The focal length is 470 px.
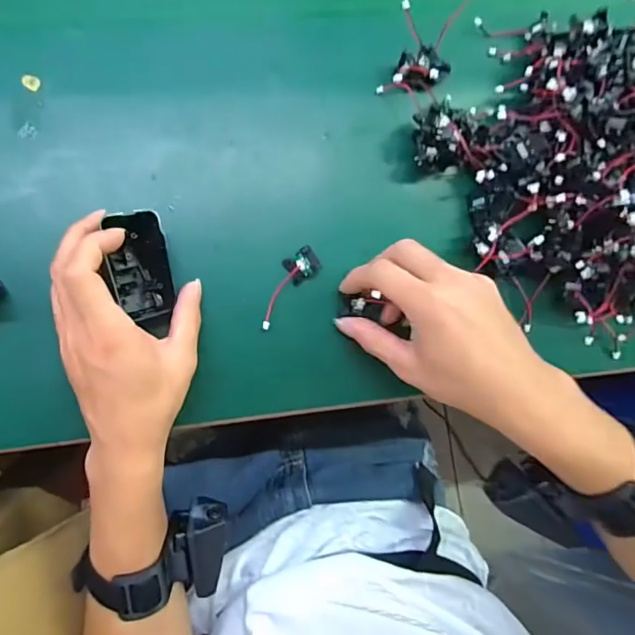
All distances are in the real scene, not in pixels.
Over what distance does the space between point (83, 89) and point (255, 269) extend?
185mm

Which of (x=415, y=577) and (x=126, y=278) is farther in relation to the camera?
(x=415, y=577)

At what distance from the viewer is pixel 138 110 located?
324 millimetres

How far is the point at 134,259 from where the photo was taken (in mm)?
306

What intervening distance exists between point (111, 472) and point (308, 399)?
0.146 meters

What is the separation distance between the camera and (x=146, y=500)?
290mm

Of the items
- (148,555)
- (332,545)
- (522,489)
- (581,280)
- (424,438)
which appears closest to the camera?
(148,555)

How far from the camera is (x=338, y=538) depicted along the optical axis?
1.378 feet

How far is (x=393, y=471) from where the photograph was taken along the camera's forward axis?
49.3 centimetres

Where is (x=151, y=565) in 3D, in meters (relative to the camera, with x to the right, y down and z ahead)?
(-0.110, 0.161, 0.304)

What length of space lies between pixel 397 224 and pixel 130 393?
230 mm

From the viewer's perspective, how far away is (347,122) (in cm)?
35.8

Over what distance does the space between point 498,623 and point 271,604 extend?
0.186 meters

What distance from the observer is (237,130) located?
1.100ft

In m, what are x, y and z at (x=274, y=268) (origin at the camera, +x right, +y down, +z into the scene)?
(-0.034, -0.037, 0.345)

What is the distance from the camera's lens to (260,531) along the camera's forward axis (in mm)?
434

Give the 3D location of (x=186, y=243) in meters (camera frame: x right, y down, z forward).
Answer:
(-0.098, -0.055, 0.332)

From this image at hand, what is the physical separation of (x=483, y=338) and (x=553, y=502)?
0.429 ft

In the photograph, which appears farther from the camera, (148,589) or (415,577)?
(415,577)

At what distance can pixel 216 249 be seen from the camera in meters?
0.336

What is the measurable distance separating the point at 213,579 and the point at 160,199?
0.279m

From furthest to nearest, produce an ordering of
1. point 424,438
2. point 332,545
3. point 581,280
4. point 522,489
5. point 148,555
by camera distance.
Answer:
point 424,438, point 332,545, point 581,280, point 522,489, point 148,555

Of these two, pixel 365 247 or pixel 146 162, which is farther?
pixel 365 247
